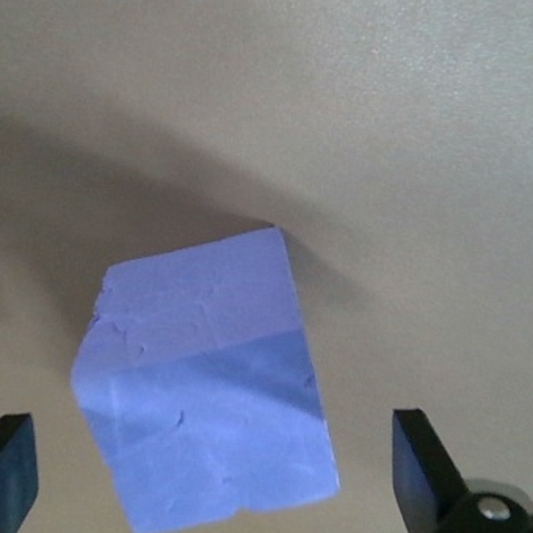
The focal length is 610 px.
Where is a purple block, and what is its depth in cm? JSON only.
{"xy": [195, 387], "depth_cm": 15.0}
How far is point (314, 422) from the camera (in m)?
0.155
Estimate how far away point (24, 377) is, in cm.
21.3
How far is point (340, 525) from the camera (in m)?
0.252
